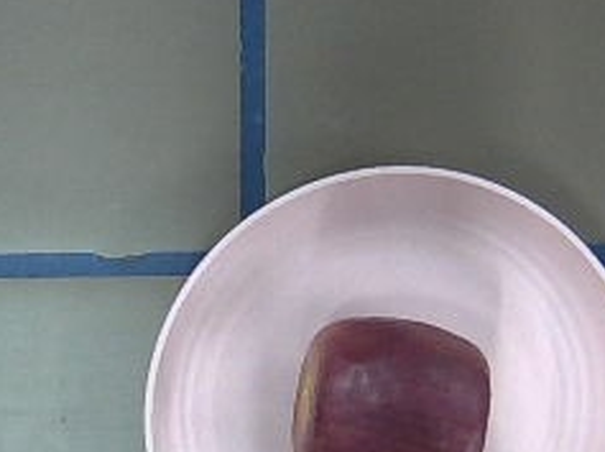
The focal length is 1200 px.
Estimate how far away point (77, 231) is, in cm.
48.0
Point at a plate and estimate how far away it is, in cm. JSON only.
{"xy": [218, 432], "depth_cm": 48.8}
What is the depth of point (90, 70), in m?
0.470
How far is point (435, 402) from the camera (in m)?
0.412
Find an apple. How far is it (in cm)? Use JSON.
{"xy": [394, 414], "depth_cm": 41.2}
